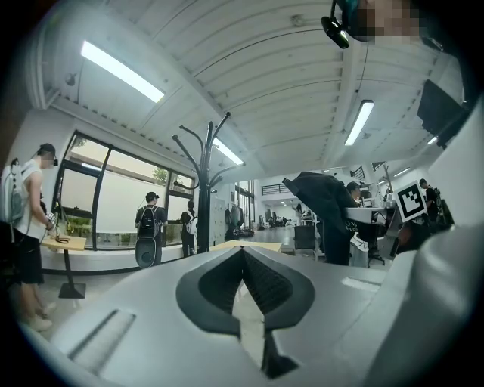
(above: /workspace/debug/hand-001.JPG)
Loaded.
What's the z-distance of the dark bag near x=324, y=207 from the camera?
about 0.22 m

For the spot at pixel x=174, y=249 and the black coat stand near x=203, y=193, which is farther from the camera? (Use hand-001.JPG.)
the spot at pixel x=174, y=249

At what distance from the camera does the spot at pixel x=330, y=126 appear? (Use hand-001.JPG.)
about 1.79 m

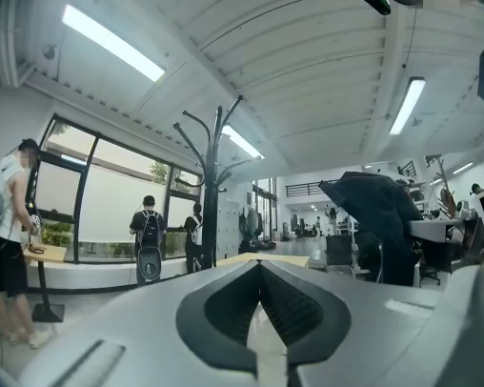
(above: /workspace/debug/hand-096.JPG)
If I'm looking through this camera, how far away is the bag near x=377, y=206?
about 0.16 m

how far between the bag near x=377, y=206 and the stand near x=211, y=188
about 0.50 m

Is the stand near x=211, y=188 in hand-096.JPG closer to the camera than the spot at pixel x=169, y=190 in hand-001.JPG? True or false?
true

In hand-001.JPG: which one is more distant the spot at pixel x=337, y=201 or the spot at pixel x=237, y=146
the spot at pixel x=237, y=146

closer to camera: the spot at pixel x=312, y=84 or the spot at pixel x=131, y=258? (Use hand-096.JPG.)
the spot at pixel x=312, y=84

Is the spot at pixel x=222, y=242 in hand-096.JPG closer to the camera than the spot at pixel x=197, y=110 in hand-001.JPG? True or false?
false

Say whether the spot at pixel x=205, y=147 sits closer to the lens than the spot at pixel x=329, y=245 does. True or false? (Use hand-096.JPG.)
false

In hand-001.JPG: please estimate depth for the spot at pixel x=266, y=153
about 2.99 m

